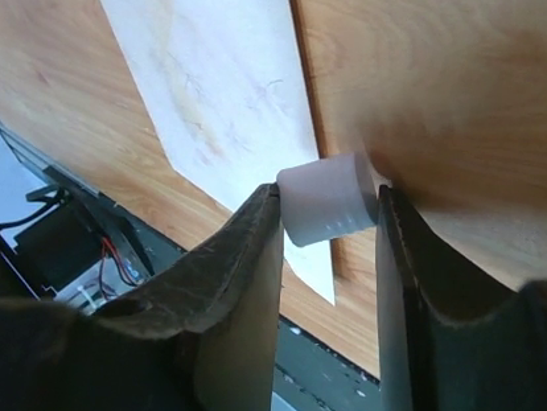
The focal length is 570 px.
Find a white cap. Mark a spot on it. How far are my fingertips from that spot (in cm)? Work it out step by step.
Where the fingertips would meet: pixel (304, 197), depth ≈ 14.9 cm
White cap: pixel (327, 188), depth ≈ 13.4 cm
Forward = object depth − fingertip depth = 13.4 − 14.9 = -1.5 cm
Right of the fingertips ≈ 0.6 cm
Down from the fingertips ≈ -0.4 cm
Distance = √(forward² + right² + down²) = √((-1.5)² + 0.6² + (-0.4)²) = 1.7 cm
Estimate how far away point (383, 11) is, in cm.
11.2
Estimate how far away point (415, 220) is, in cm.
11.1
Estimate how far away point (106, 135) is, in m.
0.34
